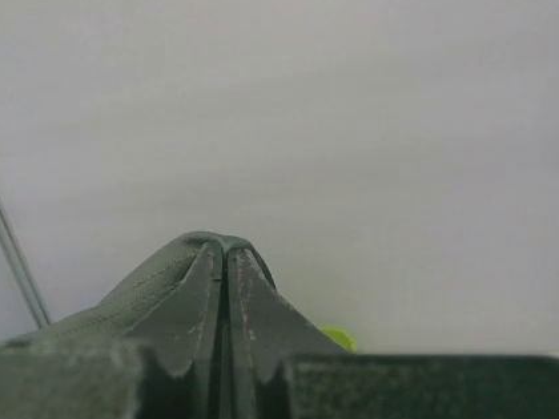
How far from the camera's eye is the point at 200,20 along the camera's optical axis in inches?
32.60

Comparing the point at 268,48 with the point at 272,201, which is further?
the point at 272,201

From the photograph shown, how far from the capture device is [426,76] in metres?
0.81

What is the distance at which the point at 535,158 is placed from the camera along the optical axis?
0.83m

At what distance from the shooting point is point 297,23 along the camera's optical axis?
31.73 inches

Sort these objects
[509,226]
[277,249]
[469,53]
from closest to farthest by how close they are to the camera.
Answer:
[469,53], [509,226], [277,249]

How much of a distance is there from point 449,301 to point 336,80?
45.3cm

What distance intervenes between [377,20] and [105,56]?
46.4 cm

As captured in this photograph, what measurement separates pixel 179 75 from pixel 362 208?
39.6 cm

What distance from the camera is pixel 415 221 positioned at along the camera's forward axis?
36.25 inches

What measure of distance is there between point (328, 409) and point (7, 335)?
1.30 m

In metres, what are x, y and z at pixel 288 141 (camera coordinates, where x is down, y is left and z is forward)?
(-0.118, -0.013, 0.900)

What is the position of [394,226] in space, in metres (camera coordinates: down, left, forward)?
(0.029, -0.199, 0.933)

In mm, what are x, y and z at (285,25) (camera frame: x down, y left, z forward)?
(-290, -8, 811)

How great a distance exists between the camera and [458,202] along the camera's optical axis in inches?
35.05

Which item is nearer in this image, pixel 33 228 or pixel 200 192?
pixel 200 192

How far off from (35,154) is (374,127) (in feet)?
2.19

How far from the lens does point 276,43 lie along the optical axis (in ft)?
2.71

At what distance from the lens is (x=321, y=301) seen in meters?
1.03

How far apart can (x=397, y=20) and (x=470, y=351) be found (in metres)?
0.62

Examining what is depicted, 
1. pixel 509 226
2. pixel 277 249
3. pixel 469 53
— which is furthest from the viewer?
pixel 277 249

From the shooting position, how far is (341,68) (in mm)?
827
